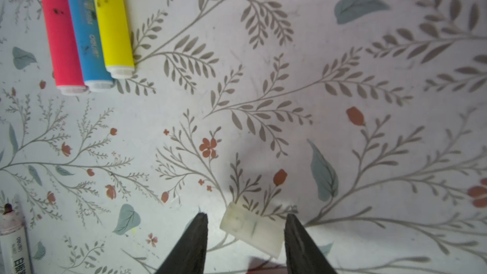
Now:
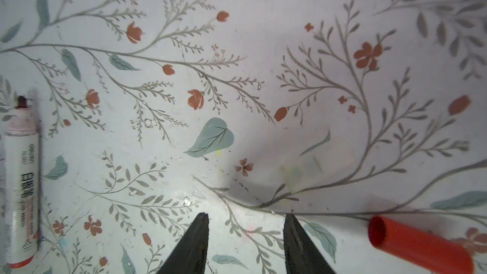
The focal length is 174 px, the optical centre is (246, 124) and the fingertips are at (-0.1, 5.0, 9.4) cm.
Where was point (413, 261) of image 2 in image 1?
out of view
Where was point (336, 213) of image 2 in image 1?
[222, 272]
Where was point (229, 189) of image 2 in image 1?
[146, 258]
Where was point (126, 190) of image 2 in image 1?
[83, 264]
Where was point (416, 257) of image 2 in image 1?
out of view
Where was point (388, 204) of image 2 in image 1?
[257, 262]
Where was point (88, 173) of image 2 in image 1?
[58, 253]
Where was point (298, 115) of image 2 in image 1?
[175, 196]
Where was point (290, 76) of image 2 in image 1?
[164, 168]
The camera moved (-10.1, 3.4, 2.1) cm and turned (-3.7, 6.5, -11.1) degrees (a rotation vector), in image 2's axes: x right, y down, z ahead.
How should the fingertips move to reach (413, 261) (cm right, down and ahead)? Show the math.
Match in image 1: out of view, so can't triangulate
Depth by eye ≈ 8.5 cm
Right of the camera ≈ 8.3 cm
Down from the camera ≈ 6.3 cm
From the fingertips = (right, down, depth) - fingertips = (8.3, 6.3, 8.5) - (-0.1, 5.0, 9.4) = (8.4, 1.3, -0.9) cm
Between the fingers? no
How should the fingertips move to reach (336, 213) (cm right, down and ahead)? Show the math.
Match in image 1: (222, 272)
Lens distortion: small
With the camera's turn undone = (222, 272) rotated by (3.7, -6.5, 11.1) degrees = (177, 249)
Disparity in x = 177 - 336 = -159 px
Pixels from centre = 177 - 246 = -69 px
Depth = (focal length * move right - pixels from centre * move ahead) / disparity = (174 * (-10.1) - (-69) * 2.1) / (-159) = (-1757.4 - (-144.9)) / (-159) = -1612.5 / (-159) = 10.1 cm
Right of the camera ≈ 5.2 cm
Down from the camera ≈ 4.9 cm
From the fingertips = (right, down, depth) - fingertips = (5.2, 4.9, 10.1) - (-0.1, 5.0, 9.4) = (5.3, -0.1, 0.7) cm
Between the fingers? no
